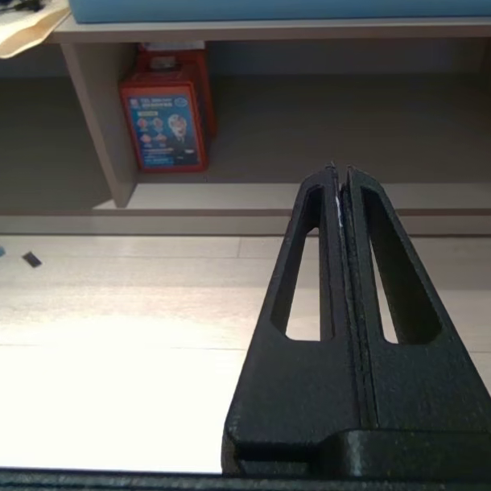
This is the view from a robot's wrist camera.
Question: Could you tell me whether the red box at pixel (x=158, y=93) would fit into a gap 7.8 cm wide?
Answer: No

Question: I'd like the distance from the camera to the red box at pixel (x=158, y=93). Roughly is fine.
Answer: 94 cm

